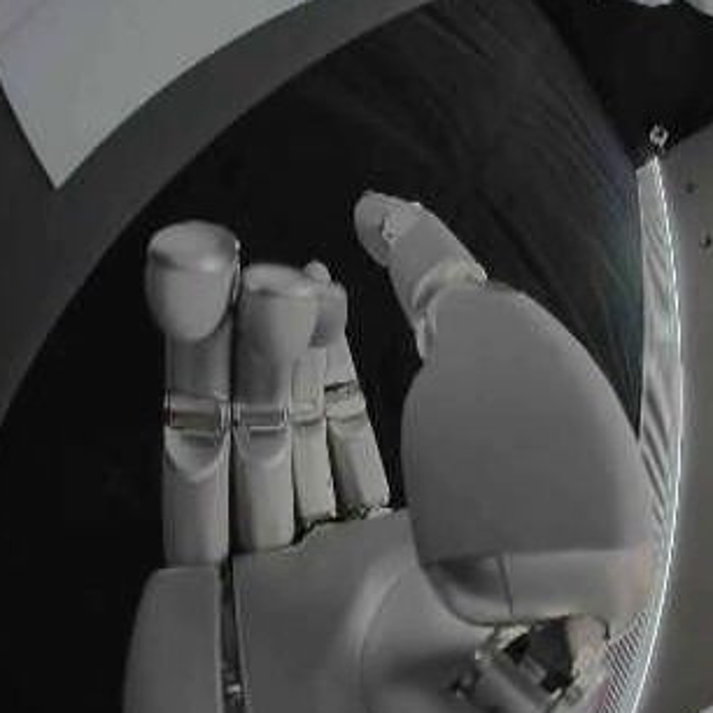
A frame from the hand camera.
The actual distance between pixel x=555, y=154 and pixel x=565, y=129 is close to 30.3 centimeters.
Pixel x=574, y=248 sits 105.3 centimeters from the camera.
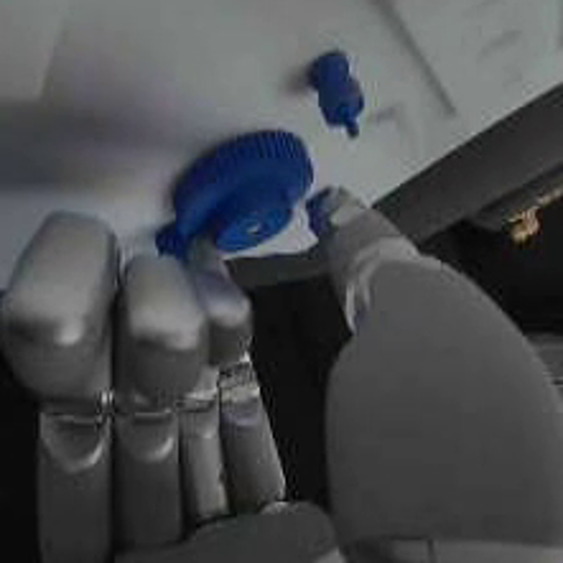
The actual distance between pixel x=189, y=118 and pixel x=105, y=57 is close to 3.5 centimeters.
Pixel x=105, y=57 sits 6.6 centimeters from the camera.
